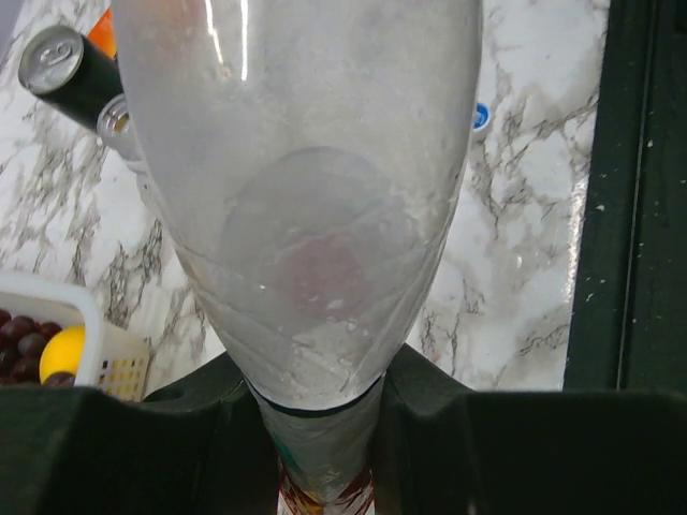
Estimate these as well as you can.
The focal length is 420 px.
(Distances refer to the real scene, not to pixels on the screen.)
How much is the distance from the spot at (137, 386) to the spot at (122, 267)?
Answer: Measured point to point, the spot at (137, 386) and the spot at (122, 267) are 125 millimeters apart.
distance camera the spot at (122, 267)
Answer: The camera sees the spot at (122, 267) at a depth of 420 millimeters.
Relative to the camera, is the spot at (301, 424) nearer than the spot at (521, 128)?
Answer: yes
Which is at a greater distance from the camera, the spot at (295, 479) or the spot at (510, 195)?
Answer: Seen from the camera, of the spot at (295, 479) and the spot at (510, 195) the further one is the spot at (510, 195).
